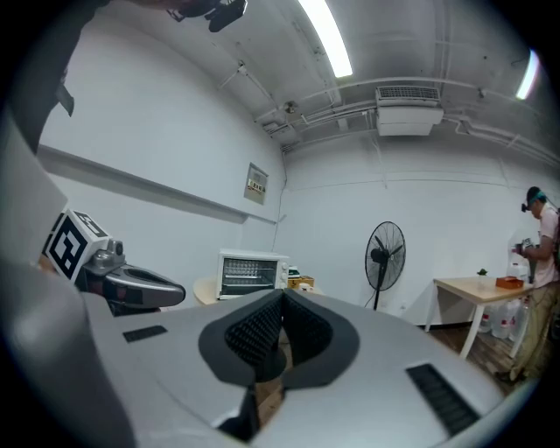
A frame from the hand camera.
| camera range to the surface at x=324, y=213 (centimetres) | 207.6 |
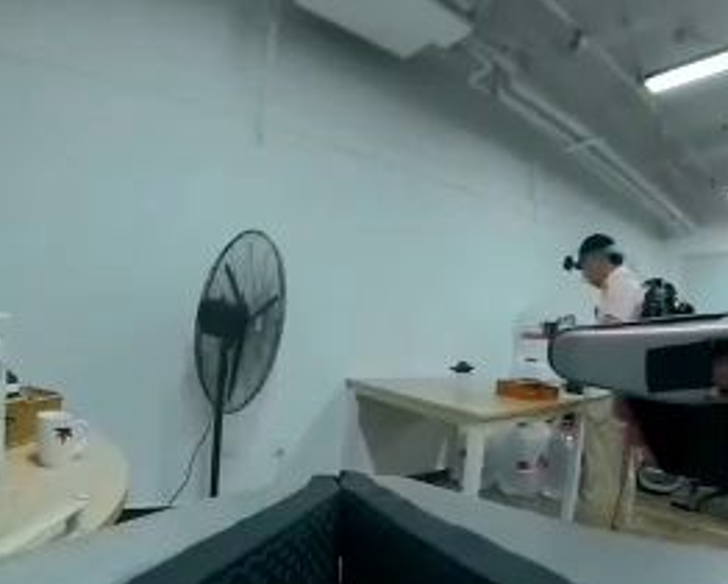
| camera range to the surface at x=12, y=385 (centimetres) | 67.6 |
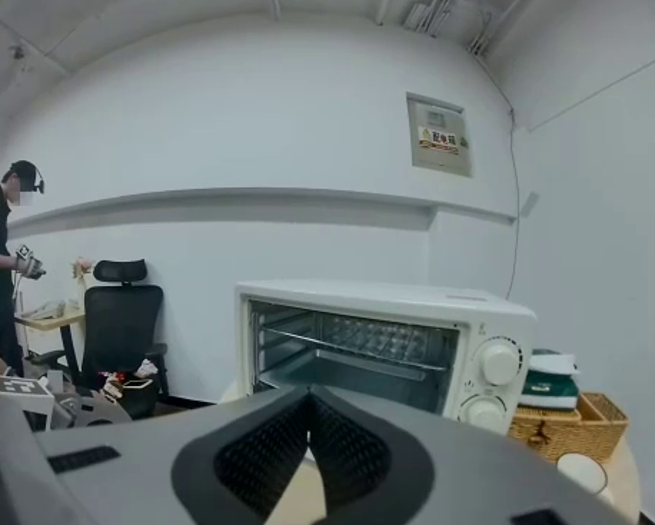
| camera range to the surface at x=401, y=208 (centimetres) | 133.4 |
